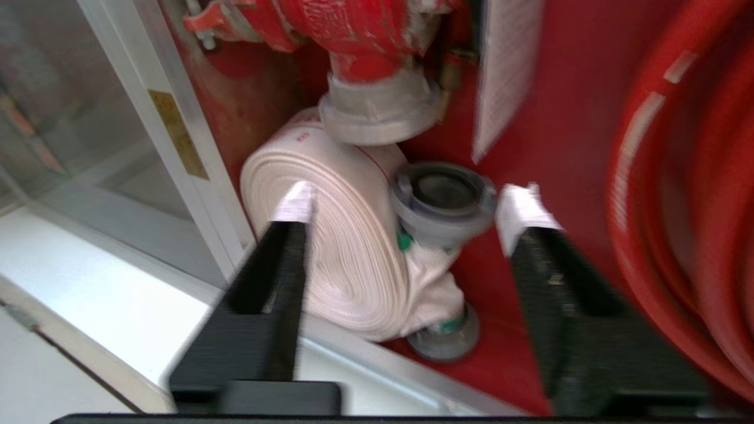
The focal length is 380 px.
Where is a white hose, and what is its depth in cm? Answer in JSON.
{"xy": [386, 292], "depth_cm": 42.4}
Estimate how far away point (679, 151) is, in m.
0.247
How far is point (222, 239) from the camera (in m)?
0.423
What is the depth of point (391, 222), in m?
0.381
